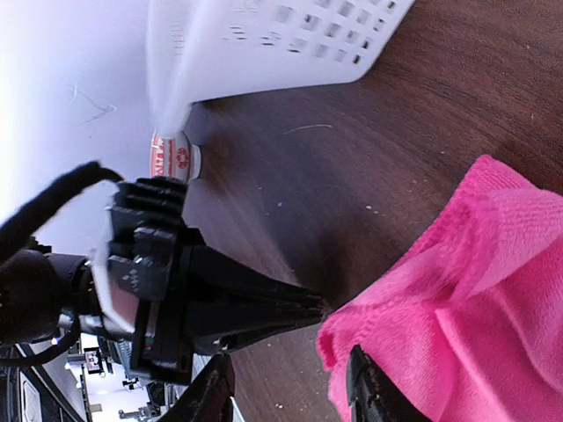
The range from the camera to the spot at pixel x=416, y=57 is 12.4 cm.
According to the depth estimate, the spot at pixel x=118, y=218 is 8.2 cm from the camera.
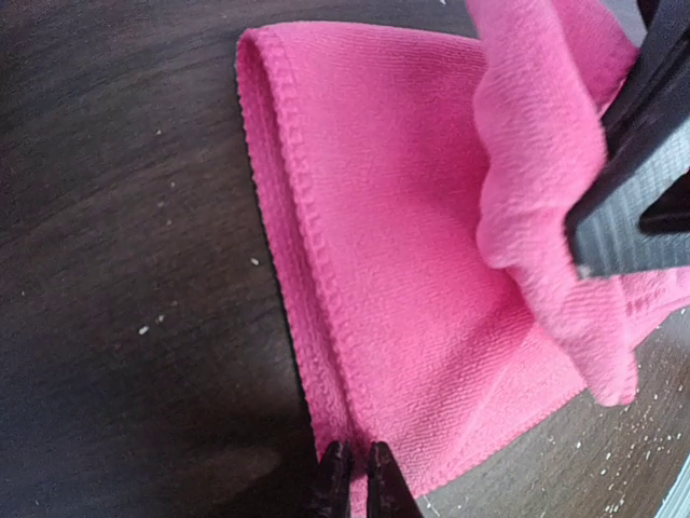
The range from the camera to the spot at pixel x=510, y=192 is 6.4 cm.
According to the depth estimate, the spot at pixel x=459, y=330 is 10.7 cm from the camera.
